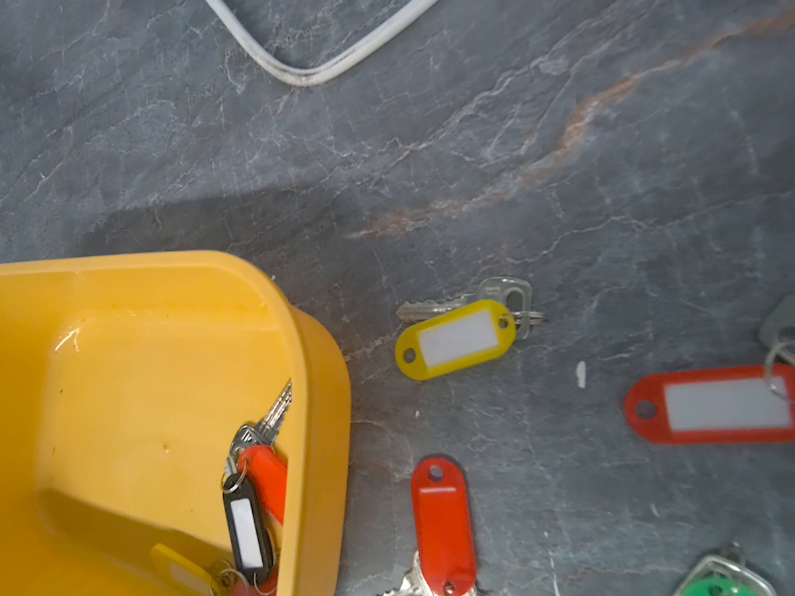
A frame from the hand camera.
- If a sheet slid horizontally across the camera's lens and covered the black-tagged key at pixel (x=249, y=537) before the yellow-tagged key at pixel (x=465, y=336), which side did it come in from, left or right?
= left
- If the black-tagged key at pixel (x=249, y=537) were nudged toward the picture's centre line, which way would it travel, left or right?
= right
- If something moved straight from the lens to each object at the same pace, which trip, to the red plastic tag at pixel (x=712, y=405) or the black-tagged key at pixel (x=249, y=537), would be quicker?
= the red plastic tag
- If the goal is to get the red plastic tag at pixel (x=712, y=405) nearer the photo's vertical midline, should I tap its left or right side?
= right
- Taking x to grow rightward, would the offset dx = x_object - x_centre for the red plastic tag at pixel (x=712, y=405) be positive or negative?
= positive
